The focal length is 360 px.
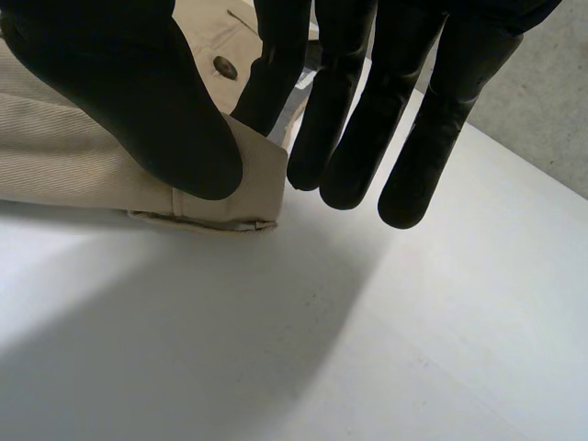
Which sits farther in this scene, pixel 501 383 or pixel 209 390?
pixel 501 383

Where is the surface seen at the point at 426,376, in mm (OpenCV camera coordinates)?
(93, 108, 245)

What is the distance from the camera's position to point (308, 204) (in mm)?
307

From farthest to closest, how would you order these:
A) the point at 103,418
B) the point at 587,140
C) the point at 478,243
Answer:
the point at 587,140
the point at 478,243
the point at 103,418

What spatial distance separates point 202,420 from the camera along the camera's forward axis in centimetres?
18.2

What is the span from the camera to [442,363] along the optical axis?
0.840 feet

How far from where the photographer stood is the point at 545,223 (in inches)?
17.16

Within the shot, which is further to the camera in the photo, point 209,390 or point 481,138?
point 481,138

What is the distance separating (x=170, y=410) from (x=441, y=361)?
185 millimetres

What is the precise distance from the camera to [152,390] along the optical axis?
18.2cm

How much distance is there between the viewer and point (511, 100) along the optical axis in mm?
559

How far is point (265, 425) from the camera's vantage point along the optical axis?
19.1cm

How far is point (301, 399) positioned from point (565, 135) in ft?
1.89

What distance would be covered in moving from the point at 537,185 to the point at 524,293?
0.798 feet

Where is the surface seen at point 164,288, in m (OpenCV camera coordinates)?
(-0.075, 0.042, 0.216)

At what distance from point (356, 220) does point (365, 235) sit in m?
0.02

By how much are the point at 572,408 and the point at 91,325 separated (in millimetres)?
346

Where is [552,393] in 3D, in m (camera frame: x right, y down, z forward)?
(0.203, 0.137, 0.278)

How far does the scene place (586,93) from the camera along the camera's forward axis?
1.679 feet

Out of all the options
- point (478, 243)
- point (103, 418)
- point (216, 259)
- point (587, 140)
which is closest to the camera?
point (103, 418)

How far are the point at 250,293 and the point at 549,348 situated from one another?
0.27 metres

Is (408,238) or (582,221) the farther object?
(582,221)

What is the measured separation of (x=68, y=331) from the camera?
0.606ft
